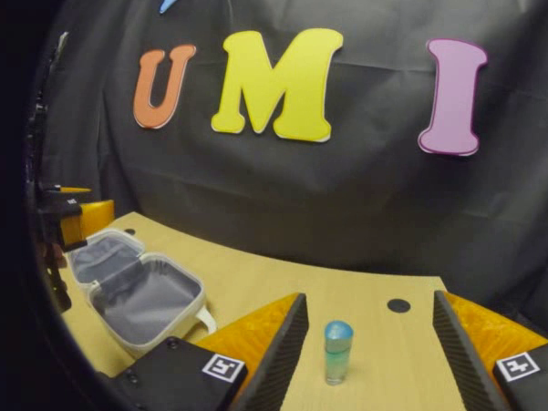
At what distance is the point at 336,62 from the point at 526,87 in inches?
21.65

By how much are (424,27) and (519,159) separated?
19.68 inches

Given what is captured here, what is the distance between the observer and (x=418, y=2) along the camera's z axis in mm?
496

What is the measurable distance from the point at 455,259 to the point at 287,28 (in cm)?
88.1

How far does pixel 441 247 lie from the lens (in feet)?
2.256

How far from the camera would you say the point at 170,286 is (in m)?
0.621

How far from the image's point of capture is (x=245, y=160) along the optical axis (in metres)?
0.764

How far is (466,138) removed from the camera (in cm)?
55.0

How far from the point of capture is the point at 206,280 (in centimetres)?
71.7

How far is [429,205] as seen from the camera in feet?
2.137

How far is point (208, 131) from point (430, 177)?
2.080 ft

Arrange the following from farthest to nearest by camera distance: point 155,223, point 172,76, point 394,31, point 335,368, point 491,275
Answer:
1. point 155,223
2. point 172,76
3. point 491,275
4. point 394,31
5. point 335,368

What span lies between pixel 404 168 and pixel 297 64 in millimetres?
404

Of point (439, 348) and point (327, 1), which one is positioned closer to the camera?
point (439, 348)

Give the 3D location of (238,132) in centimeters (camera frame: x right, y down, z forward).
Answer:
(-10.5, -21.8, 76.3)

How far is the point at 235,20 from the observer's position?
2.305 ft

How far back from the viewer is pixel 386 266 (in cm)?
75.0

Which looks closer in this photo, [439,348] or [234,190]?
[439,348]

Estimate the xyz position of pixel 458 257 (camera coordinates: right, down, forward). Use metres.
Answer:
(0.510, 0.190, 0.691)

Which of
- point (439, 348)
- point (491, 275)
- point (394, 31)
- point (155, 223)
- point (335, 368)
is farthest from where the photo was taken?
point (155, 223)

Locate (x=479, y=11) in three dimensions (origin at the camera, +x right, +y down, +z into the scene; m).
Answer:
(0.493, -0.586, 0.440)

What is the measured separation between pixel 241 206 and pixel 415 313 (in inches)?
21.81

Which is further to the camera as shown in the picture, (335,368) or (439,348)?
(439,348)
